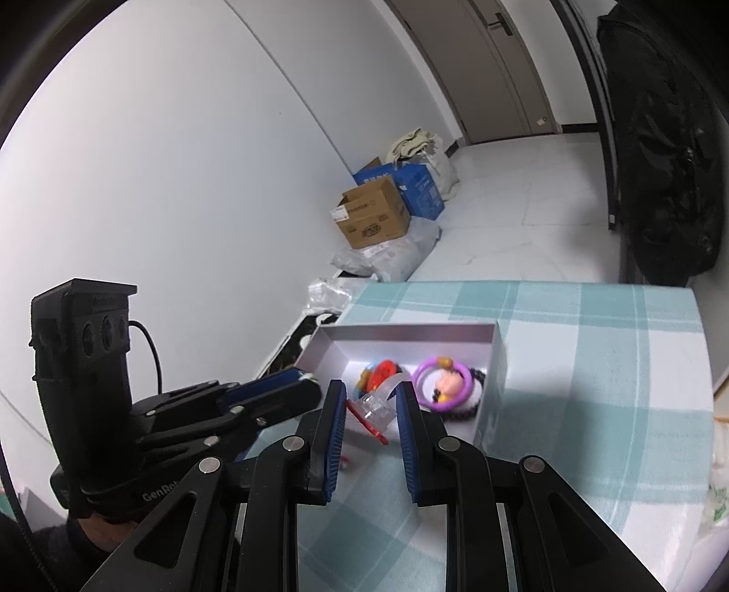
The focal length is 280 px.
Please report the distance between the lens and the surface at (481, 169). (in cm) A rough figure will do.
Roughly 157 centimeters.
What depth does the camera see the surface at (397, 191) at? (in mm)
Roughly 1123 millimeters.
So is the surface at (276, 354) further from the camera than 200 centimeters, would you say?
No.
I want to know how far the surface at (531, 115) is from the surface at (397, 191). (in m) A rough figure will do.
Roughly 1.61 meters.
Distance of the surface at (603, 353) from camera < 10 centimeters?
No.
